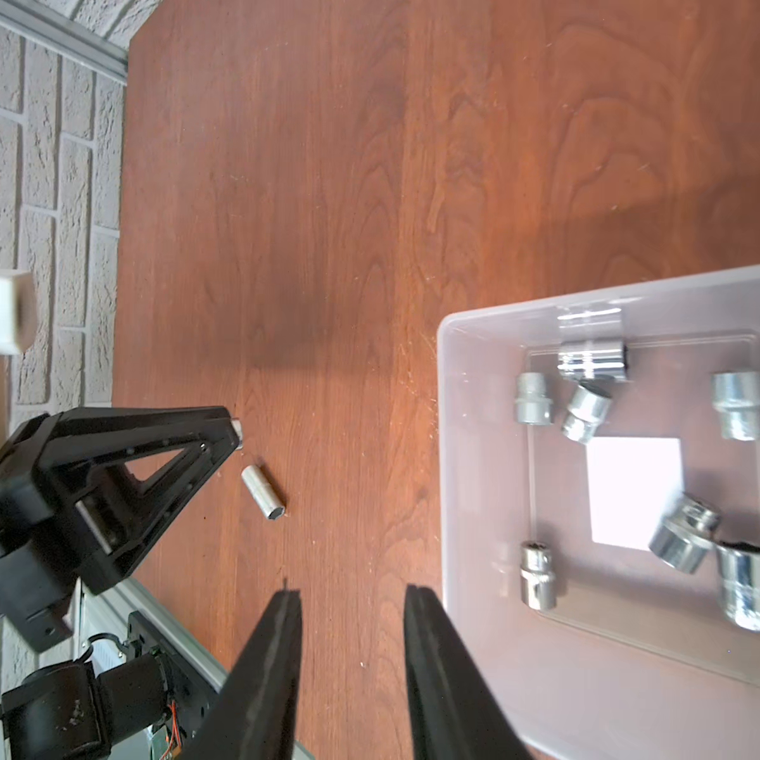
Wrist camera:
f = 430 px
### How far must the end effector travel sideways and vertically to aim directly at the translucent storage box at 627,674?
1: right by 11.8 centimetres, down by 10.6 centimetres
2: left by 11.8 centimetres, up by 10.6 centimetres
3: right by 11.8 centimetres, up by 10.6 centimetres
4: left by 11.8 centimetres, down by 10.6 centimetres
1

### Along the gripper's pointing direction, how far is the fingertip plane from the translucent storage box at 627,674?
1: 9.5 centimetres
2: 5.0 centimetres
2

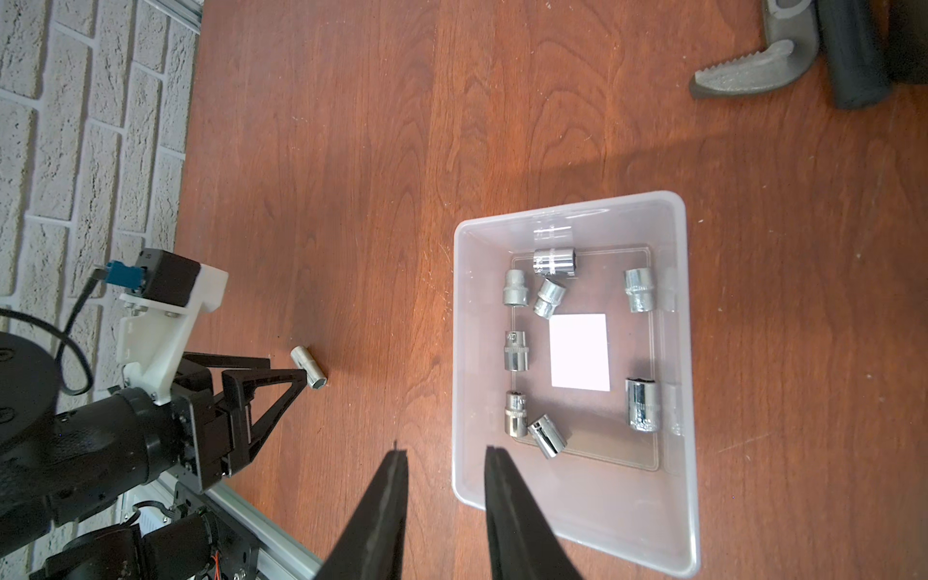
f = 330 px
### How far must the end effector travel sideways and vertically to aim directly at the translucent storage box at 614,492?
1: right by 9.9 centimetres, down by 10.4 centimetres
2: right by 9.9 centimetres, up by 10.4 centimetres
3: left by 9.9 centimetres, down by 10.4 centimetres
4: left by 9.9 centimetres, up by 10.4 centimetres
1

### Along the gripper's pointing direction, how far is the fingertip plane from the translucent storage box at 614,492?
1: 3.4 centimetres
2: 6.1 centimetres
2

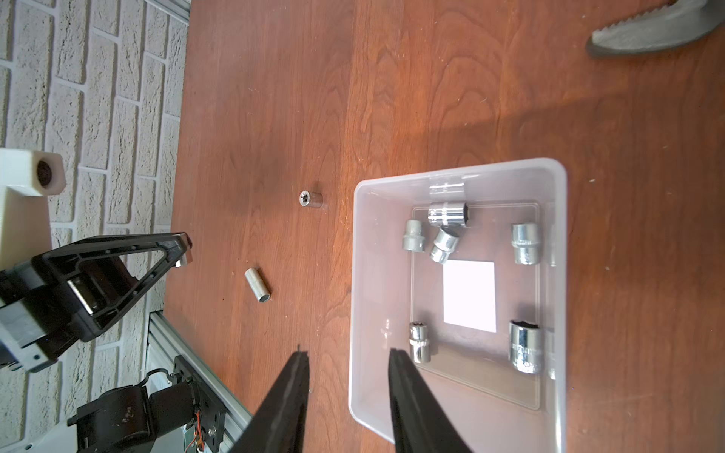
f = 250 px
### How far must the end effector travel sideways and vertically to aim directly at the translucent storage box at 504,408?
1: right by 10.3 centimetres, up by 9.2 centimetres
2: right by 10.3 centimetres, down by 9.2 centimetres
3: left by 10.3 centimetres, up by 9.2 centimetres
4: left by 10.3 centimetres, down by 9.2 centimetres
2

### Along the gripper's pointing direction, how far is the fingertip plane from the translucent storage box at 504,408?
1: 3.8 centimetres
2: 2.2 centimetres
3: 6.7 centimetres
1

